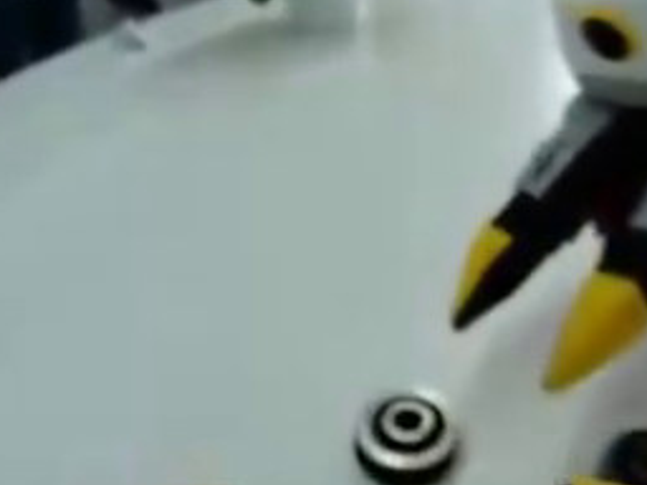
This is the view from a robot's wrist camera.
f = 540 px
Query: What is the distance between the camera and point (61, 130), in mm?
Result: 609 millimeters
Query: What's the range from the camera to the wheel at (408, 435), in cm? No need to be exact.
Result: 20 centimeters
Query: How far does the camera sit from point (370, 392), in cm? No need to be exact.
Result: 25 centimeters
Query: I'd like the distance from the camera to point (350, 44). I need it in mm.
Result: 743 millimeters
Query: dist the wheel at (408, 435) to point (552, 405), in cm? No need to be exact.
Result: 8 centimeters
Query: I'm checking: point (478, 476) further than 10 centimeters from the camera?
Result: yes
